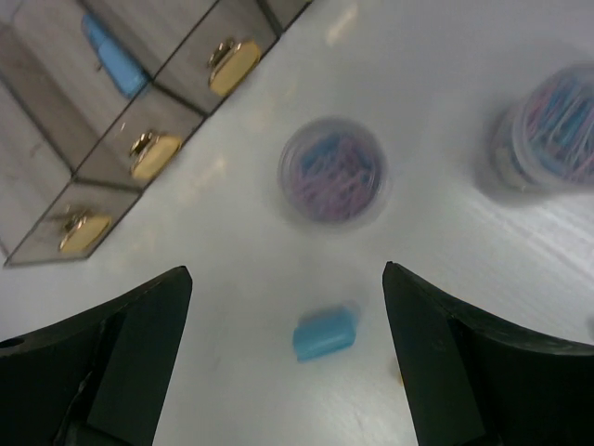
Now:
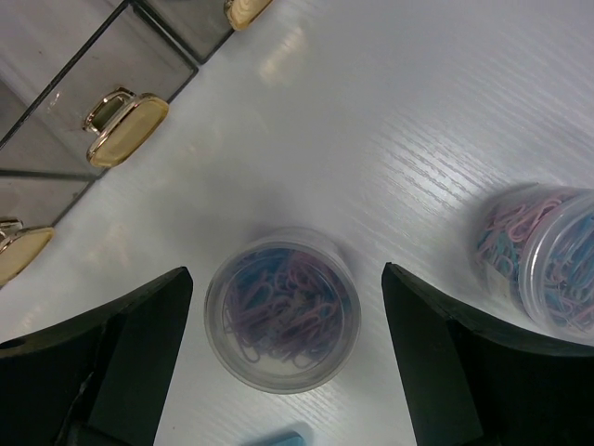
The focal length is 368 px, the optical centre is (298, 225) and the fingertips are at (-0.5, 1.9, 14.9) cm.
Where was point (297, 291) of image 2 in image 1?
[344, 168]
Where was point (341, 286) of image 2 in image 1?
[376, 160]
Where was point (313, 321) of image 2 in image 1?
[355, 187]
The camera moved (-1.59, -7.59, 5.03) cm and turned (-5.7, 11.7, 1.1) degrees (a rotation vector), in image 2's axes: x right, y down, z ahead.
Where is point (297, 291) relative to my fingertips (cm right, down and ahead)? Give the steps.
In image 1: (344, 168)
Lens distortion: small
With the camera's turn undone = (344, 168) rotated by (5.7, -11.7, -1.1) degrees = (267, 130)
Disparity in y = 130 - 291 = -161 px
Pixels from centre = 130 - 225 = -95 px
Depth = (focal length * move down - pixels from centre * move ahead) / disparity = (368 * (-7.59) - (-95) * 5.03) / (-161) = (-2793.12 - (-477.85)) / (-161) = -2315.27 / (-161) = 14.4 cm
Right of the camera = (x - centre x) * depth / focal length = (297 - 298) * 14.4 / 368 = 0.0 cm
Down from the camera = (y - centre y) * depth / focal length = (291 - 225) * 14.4 / 368 = 2.6 cm
Offset = (right, down, depth) - fingertips = (0.0, 2.6, 14.4) - (-0.5, 1.9, 14.9) = (0.5, 0.7, -0.5) cm
Would the fingertips close on that exact spot? yes
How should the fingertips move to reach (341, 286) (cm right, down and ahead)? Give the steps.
In image 1: (376, 160)
Lens distortion: small
With the camera's turn undone = (376, 160) rotated by (5.7, -11.7, -1.1) degrees = (299, 122)
Disparity in y = 122 - 286 = -164 px
Pixels from centre = 122 - 225 = -103 px
Depth = (focal length * move down - pixels from centre * move ahead) / disparity = (368 * (-7.59) - (-103) * 5.03) / (-164) = (-2793.12 - (-518.09)) / (-164) = -2275.03 / (-164) = 13.9 cm
Right of the camera = (x - centre x) * depth / focal length = (341 - 298) * 13.9 / 368 = 1.6 cm
Down from the camera = (y - centre y) * depth / focal length = (286 - 225) * 13.9 / 368 = 2.3 cm
Offset = (right, down, depth) - fingertips = (1.6, 2.3, 13.9) - (-0.5, 1.9, 14.9) = (2.1, 0.4, -1.0) cm
Would the fingertips close on that exact spot? maybe
